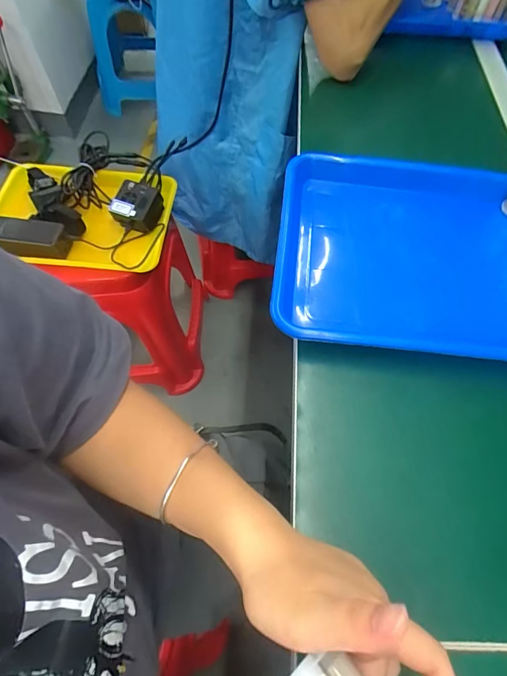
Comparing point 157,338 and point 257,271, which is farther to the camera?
point 257,271

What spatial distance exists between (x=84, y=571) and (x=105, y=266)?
0.559 metres

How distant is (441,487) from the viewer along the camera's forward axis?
29.1cm

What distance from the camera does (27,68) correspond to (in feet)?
3.914

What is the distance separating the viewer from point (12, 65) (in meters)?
1.162

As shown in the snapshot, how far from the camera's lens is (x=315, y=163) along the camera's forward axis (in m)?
0.437

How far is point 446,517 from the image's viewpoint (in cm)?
28.3

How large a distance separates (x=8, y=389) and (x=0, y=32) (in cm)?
130.1

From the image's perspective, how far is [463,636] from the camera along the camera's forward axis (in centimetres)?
24.9

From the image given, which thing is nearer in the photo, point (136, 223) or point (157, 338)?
point (136, 223)

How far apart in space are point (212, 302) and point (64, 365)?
3.099 feet

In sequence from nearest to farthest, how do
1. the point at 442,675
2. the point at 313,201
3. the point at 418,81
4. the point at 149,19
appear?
the point at 442,675
the point at 313,201
the point at 418,81
the point at 149,19

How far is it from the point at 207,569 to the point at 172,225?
29.97 inches

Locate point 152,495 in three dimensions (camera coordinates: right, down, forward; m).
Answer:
(-0.071, 0.113, 0.279)

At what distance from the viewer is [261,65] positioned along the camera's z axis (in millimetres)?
672

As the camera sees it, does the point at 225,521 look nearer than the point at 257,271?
Yes

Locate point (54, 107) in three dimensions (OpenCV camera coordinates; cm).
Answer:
(-65.6, -76.5, 131.5)

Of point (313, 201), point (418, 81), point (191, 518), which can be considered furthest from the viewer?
point (418, 81)

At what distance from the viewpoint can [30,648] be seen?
20.0 centimetres

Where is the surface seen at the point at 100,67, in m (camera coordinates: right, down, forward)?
(-0.524, -0.941, 1.364)

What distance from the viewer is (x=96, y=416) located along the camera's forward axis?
287mm

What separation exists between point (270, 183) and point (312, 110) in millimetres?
201

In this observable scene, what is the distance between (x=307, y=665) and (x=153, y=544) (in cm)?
21.9
